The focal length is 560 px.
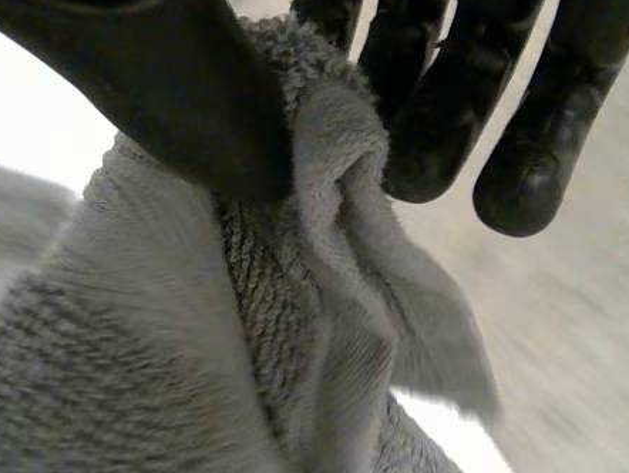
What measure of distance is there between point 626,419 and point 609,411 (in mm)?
16

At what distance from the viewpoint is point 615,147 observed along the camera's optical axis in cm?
54.1

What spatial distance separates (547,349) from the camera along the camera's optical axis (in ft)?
1.82

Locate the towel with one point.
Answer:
(174,445)

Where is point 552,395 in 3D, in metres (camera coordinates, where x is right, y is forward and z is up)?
(0.238, 0.545, -0.158)

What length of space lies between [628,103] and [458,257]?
23.1 centimetres

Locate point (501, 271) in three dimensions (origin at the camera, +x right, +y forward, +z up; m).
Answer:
(0.201, 0.594, -0.038)

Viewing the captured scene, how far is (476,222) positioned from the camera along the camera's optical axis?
2.033 feet

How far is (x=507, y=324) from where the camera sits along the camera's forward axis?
22.92 inches

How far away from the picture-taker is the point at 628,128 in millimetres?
536

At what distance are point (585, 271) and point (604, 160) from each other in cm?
11.3

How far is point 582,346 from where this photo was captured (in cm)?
53.5

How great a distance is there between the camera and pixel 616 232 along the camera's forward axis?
530 millimetres

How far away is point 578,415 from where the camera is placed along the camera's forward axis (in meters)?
0.53
